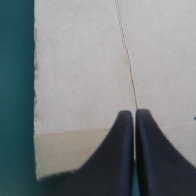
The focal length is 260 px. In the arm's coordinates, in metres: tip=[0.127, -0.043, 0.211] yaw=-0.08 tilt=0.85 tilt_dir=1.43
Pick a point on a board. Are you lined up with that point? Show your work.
Board: at (192, 25)
Spot straight below the gripper: (125, 166)
Gap right in the image ≈ 0.084 m
Gap up in the image ≈ 0.157 m
Image right, in the arm's axes = (cos(yaw), sin(yaw)) = (cos(-0.08), sin(-0.08)) = (0.997, -0.080)
Image up, in the arm's axes = (-sin(yaw), cos(yaw)) = (0.080, 0.997)
Move = gap right · image right + gap up · image up = 0.084 · (0.997, -0.080) + 0.157 · (0.080, 0.997) = (0.096, 0.150) m
Target = tip + move = (0.127, -0.043) + (0.096, 0.150) = (0.223, 0.107) m
Distance to move = √(0.096² + 0.150²) = 0.178 m
Lined up (within 0.02 m)? 0.178 ≥ 0.02, so no
